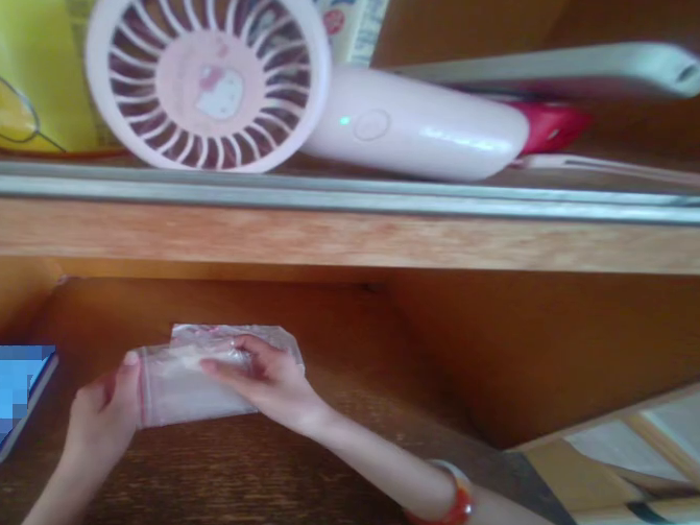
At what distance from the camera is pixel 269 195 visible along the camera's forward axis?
94 millimetres

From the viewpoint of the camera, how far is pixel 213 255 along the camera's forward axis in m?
0.100

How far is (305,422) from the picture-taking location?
243mm

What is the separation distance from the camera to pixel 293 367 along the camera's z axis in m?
0.273

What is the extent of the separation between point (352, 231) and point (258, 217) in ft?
0.096

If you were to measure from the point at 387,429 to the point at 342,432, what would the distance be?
146mm

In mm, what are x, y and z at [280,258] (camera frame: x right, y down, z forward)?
(-22, -2, 108)

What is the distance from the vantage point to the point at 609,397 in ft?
1.023

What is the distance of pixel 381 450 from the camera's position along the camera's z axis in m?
0.256

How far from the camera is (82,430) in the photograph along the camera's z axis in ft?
0.602

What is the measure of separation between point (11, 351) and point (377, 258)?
0.372 meters

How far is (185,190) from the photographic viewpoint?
0.282 ft

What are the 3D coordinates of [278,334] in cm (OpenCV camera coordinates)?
(-9.7, 13.4, 45.7)

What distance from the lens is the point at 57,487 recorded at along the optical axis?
0.152 meters

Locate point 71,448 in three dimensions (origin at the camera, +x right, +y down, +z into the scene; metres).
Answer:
(-0.192, 0.177, 0.174)
